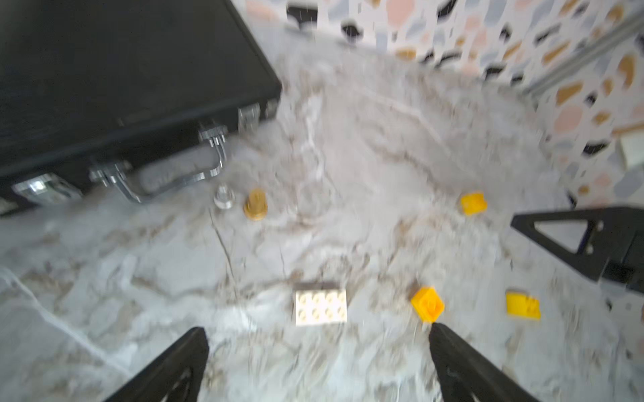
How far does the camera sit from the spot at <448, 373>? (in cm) 8.0 cm
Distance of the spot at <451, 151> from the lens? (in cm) 44.9 cm
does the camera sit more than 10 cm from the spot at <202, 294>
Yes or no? Yes
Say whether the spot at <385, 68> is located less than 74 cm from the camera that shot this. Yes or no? Yes
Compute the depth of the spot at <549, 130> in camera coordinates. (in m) 0.618 m
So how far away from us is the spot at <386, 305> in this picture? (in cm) 31.7 cm
